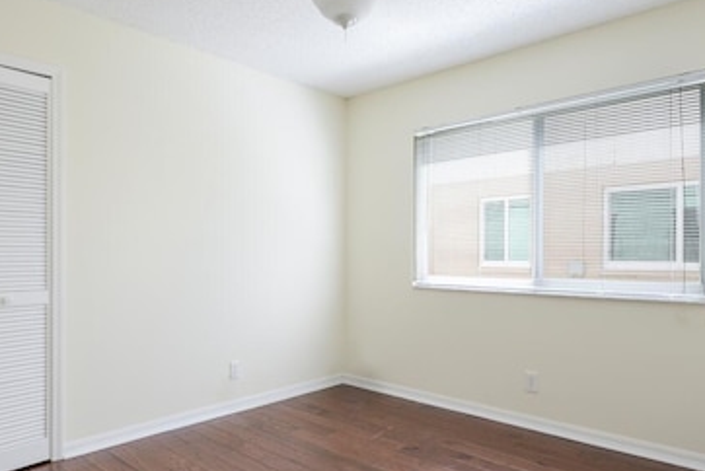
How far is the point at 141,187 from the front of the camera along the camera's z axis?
3145mm

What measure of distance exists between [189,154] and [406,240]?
5.91 ft

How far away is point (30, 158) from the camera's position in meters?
2.68

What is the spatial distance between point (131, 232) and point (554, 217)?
2.70 metres

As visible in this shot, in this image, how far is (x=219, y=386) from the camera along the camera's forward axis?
3.53m

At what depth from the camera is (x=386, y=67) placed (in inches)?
152

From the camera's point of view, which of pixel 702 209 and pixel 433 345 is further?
pixel 433 345

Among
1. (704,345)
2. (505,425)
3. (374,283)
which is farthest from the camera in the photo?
(374,283)

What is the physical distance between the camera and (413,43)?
135 inches

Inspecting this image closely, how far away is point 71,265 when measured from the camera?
281cm

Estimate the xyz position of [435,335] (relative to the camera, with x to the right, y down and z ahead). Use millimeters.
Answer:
(621, 777, 3890)

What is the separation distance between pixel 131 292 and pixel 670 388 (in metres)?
3.16

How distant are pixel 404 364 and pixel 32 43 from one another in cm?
328

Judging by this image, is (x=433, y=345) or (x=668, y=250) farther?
(x=433, y=345)

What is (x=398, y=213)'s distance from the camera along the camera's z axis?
13.9ft

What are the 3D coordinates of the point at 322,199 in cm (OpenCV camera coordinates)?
(-27, -30, 438)

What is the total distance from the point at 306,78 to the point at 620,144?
7.51 ft

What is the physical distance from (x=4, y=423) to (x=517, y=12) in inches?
141

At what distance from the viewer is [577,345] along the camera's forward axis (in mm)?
3178

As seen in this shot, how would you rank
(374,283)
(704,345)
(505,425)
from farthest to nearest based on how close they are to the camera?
(374,283)
(505,425)
(704,345)

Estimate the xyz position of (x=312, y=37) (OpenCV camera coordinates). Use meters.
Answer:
(-0.27, -1.25, 3.29)

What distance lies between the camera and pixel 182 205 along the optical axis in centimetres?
336
